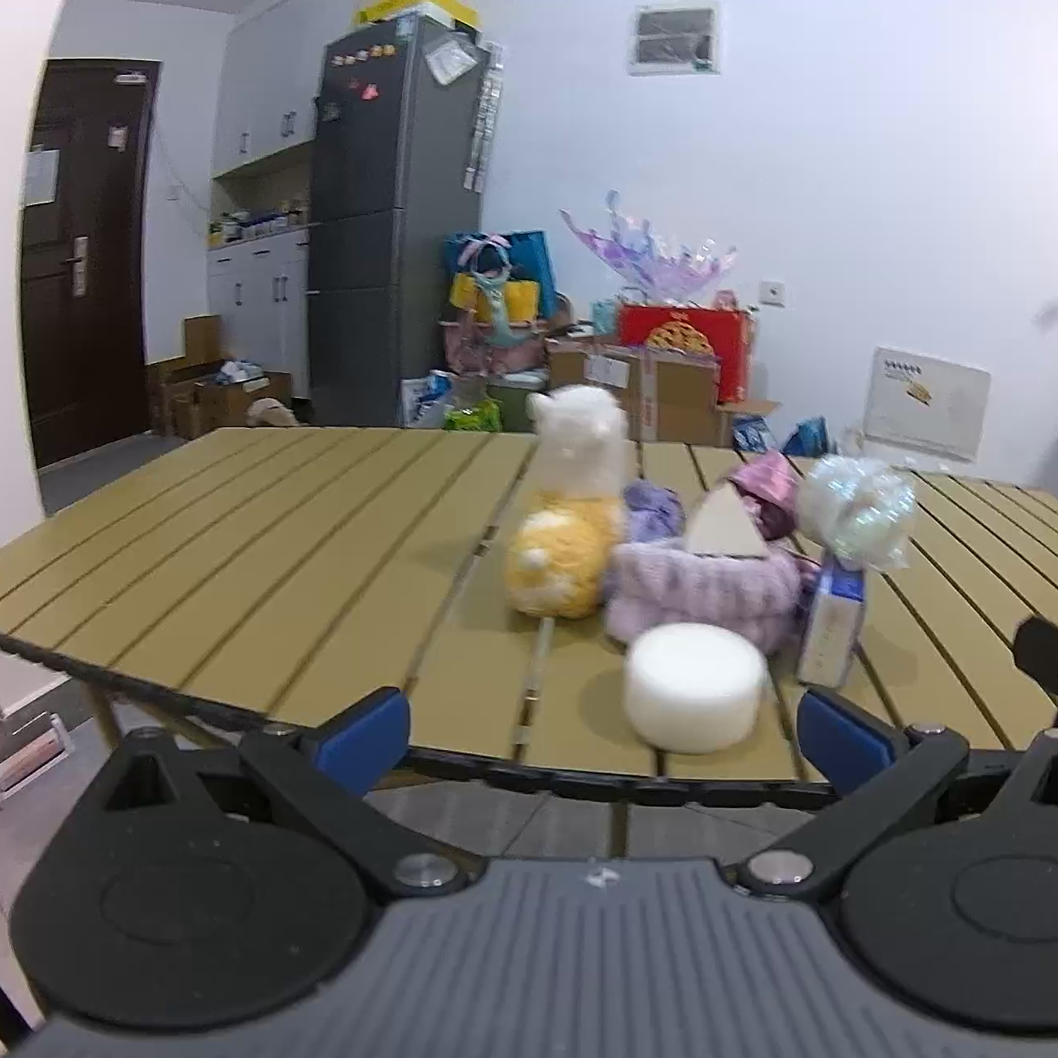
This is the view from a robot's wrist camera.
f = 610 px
1. Does the white foam puck measure less than 4.9 inches in width?
[A] Yes [B] No
[A]
2. which direction in depth does the grey fridge located at x=394, y=133 travel to get to the purple knitted pouch: farther from the camera or closer to it?
[A] closer [B] farther
[A]
3. Quick one: in the image, is the grey fridge located at x=394, y=133 right of the purple knitted pouch or left of it?
[A] left [B] right
[A]
4. If the white foam puck is the reference, is the grey fridge located at x=394, y=133 farther from the camera or closer?
[A] farther [B] closer
[A]
5. The purple knitted pouch doesn't move. Which direction in the frame, up or down, does the grey fridge located at x=394, y=133 have to travel to reach it?
[A] up [B] down
[B]
6. In comparison with the grey fridge located at x=394, y=133, is the white foam puck positioned left or right in the photo?
[A] right [B] left
[A]
7. Say whether the grey fridge located at x=394, y=133 appears up or down from the white foam puck in the image.
[A] up [B] down
[A]
